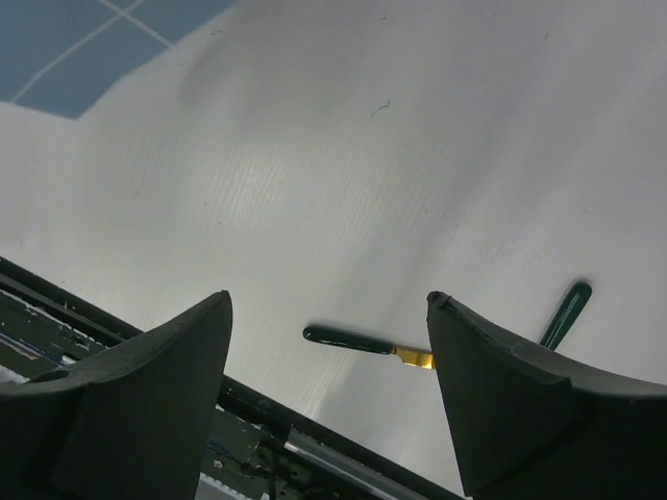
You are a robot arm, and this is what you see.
[request] In a straight line, how far is the green-handled gold knife at (320, 333) from the fingertips (cm)?
[reply] ~23.5 cm
